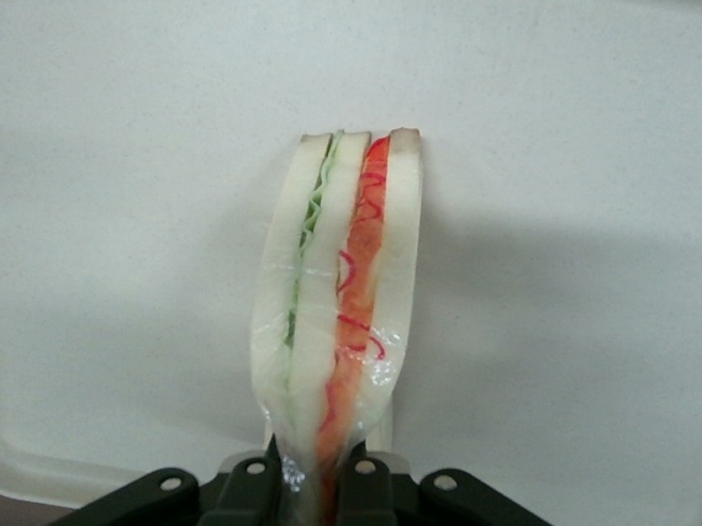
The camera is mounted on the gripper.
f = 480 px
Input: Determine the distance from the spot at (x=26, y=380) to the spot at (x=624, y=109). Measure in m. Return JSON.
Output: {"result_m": 0.288}
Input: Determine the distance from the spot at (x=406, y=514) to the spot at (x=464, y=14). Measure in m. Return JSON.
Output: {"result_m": 0.165}
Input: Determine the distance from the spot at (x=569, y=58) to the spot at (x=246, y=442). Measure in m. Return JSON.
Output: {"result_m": 0.216}
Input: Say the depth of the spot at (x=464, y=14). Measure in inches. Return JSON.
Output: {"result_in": 6.9}
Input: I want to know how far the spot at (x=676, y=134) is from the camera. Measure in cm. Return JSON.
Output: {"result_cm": 17.9}
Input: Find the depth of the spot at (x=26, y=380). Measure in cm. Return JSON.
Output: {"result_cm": 23.1}
